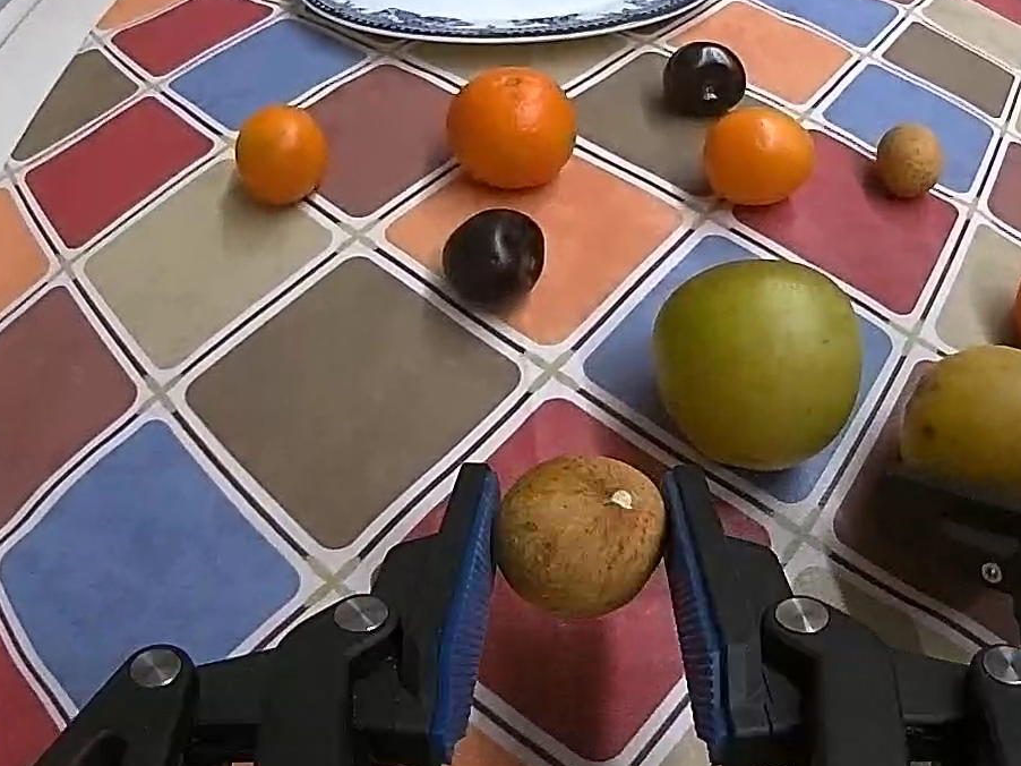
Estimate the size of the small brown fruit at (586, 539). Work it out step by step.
Actual span ≈ 2.6 cm
Opposite edges: (496, 528), (660, 548)
Span in the image = √((660 − 496)² + (548 − 528)²) = 165 px
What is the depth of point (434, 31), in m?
0.253
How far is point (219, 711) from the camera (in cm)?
6.4
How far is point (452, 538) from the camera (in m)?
0.096
